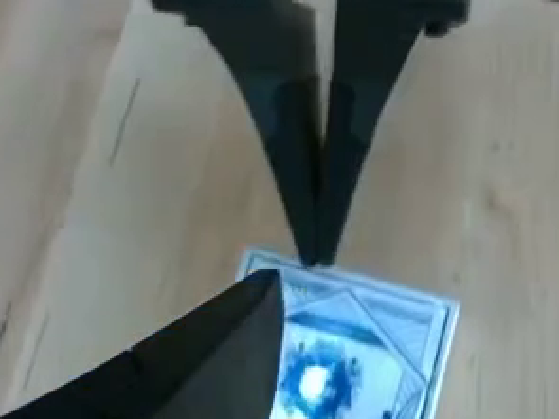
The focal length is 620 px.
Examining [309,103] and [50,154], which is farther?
[50,154]

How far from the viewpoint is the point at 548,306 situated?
0.190m

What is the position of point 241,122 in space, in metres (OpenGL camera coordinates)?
(-0.013, 0.032, -0.229)

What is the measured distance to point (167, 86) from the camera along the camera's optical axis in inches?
9.38

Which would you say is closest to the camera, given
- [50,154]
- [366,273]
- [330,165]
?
[330,165]

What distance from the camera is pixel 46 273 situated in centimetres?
22.2

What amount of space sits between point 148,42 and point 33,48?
4.4cm

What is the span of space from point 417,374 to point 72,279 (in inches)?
4.68

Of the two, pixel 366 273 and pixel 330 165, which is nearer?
pixel 330 165

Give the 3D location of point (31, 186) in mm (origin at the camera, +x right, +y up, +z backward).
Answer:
(-84, 8, -234)

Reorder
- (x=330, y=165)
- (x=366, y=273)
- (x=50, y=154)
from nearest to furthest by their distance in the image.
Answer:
(x=330, y=165) < (x=366, y=273) < (x=50, y=154)

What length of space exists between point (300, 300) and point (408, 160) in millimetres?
67

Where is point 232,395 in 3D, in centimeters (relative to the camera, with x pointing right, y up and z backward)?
(-0.6, -2.4, -8.3)

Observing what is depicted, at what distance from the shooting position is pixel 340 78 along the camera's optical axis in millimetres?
148

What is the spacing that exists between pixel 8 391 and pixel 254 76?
133 mm

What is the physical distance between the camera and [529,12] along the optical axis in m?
0.226

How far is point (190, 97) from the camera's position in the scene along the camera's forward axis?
0.772 ft

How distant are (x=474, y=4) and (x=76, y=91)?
0.154 metres

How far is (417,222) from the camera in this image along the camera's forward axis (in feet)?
0.677

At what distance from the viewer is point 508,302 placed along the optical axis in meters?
0.193

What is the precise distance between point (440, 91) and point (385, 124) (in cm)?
2.4

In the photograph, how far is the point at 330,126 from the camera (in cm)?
15.6
